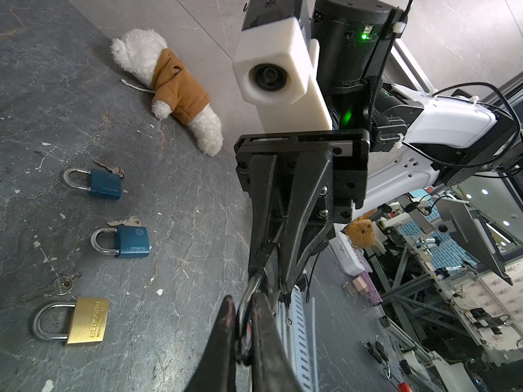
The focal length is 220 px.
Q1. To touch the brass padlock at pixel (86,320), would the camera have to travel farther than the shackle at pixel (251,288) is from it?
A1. Yes

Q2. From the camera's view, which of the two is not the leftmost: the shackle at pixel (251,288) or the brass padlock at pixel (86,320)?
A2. The shackle

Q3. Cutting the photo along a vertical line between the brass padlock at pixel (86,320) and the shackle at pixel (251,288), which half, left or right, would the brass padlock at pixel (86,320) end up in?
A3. Left

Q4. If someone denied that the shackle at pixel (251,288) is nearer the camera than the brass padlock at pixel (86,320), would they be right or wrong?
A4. Wrong

